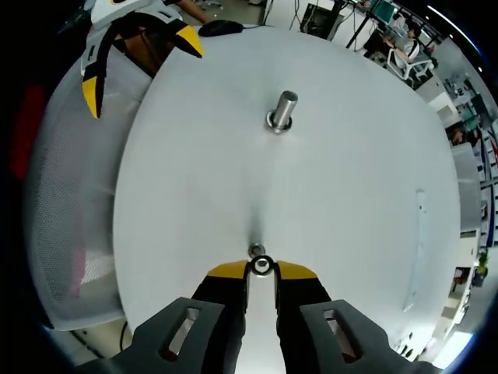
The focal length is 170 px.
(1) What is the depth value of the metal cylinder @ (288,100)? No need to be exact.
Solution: around 15 cm
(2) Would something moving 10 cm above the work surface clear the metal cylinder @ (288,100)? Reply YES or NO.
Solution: YES
